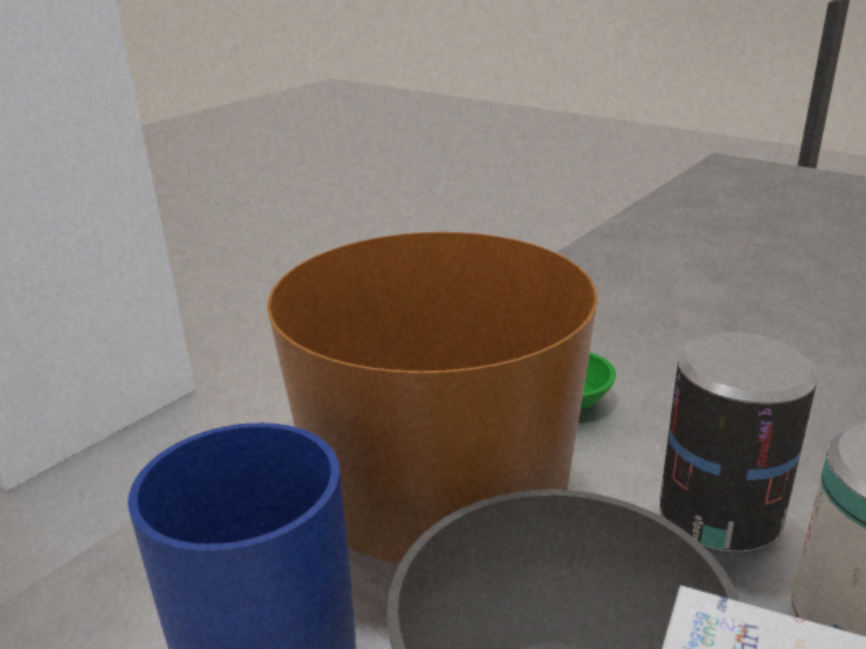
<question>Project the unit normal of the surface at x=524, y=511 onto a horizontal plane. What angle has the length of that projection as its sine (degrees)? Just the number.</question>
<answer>84</answer>
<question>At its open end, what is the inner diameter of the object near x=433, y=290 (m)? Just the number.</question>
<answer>0.19</answer>
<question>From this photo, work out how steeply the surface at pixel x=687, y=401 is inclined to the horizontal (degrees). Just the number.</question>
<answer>90</answer>
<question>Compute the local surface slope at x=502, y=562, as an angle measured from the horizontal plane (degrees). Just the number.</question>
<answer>59</answer>
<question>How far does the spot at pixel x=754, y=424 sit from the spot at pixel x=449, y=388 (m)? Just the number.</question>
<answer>0.16</answer>
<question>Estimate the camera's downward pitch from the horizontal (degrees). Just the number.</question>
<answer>27</answer>
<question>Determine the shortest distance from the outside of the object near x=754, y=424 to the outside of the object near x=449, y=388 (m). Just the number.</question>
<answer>0.05</answer>
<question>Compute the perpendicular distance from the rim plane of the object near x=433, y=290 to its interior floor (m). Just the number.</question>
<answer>0.13</answer>
